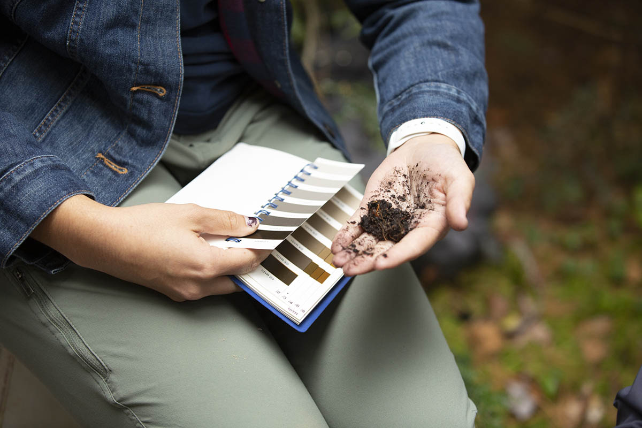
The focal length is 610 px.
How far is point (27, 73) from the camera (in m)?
0.585
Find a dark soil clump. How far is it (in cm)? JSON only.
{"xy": [386, 221], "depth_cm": 54.9}
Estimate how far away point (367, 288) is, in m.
0.601
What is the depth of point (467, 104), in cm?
61.9
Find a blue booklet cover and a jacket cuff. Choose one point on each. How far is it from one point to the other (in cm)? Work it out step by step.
Blue booklet cover: at (309, 315), depth ≈ 55.2 cm
Jacket cuff: at (438, 109), depth ≈ 60.6 cm
Offset in the image plane ≈ 23.5 cm
Depth offset = 60.6 − 55.2 = 5.4 cm
Total distance = √(offset in the image plane² + depth offset²) = √(23.5² + 5.4²) = 24.1 cm
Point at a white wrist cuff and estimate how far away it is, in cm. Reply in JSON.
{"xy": [426, 130], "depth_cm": 60.1}
